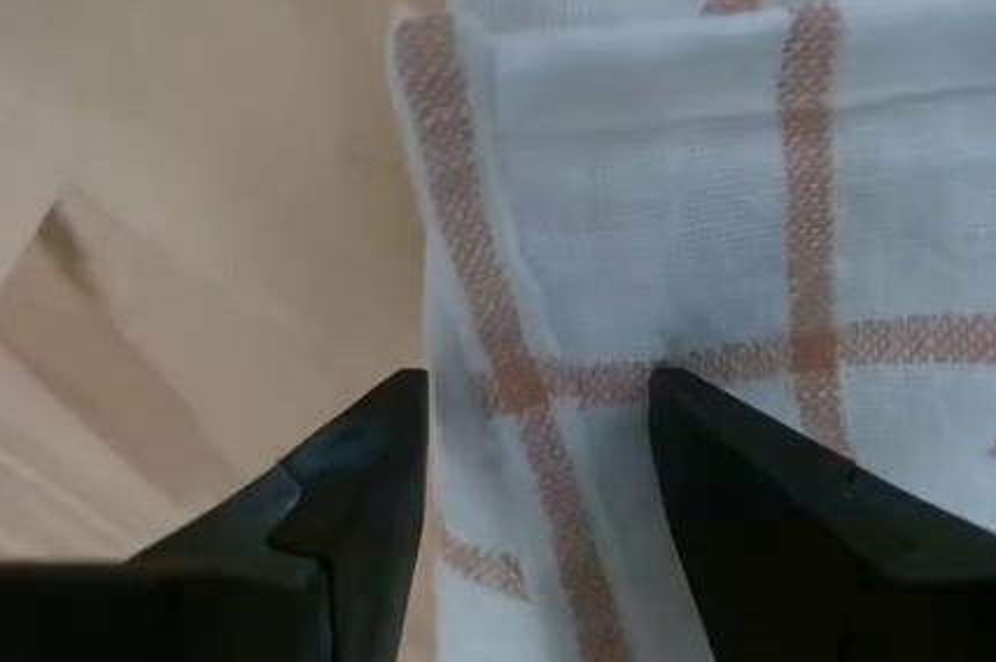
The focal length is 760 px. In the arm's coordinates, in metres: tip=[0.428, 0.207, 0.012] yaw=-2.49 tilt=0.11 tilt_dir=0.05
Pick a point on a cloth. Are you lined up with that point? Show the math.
Cloth: at (812, 94)
Where the gripper would land: (551, 396)
Error right in the picture ≈ 0.032 m
Error up in the picture ≈ 0.042 m
Picture right, in the arm's axes = (cos(yaw), sin(yaw)) = (cos(-2.49), sin(-2.49)) = (-0.795, -0.606)
Picture up, in the arm's axes = (-sin(yaw), cos(yaw)) = (0.606, -0.795)
Move = error right * picture right + error up * picture up = 0.032 * (-0.795, -0.606) + 0.042 * (0.606, -0.795) = (0.000, -0.053) m
Goal = tip + move = (0.428, 0.207) + (0.000, -0.053) = (0.428, 0.154) m
Length of the move = sqrt(0.000^2 + (-0.053)^2) = 0.053 m
Lined up (within 0.02 m)? 0.053 >= 0.02, so no
